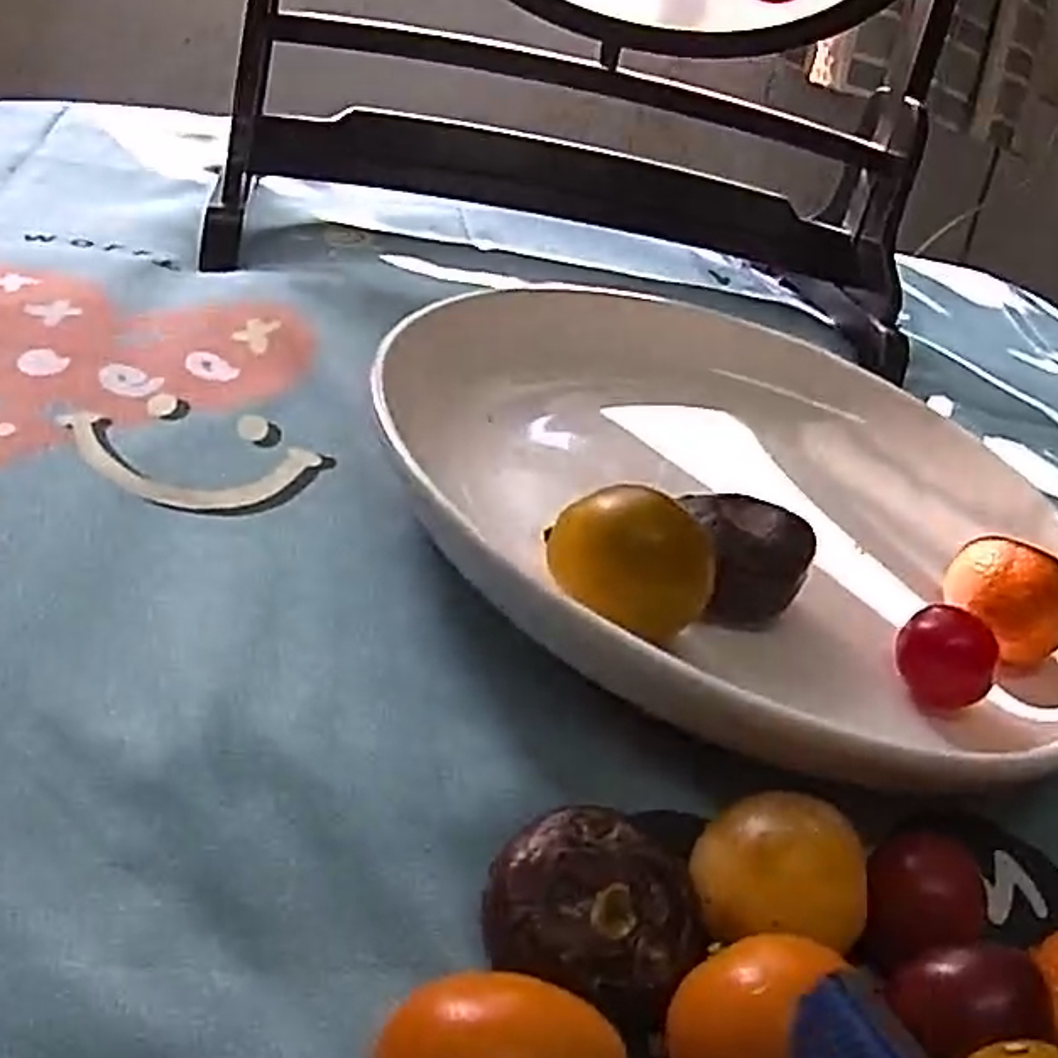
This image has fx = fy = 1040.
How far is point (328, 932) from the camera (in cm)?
18.8
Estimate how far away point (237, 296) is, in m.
0.379
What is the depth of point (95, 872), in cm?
18.8
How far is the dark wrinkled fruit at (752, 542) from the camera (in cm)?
28.4
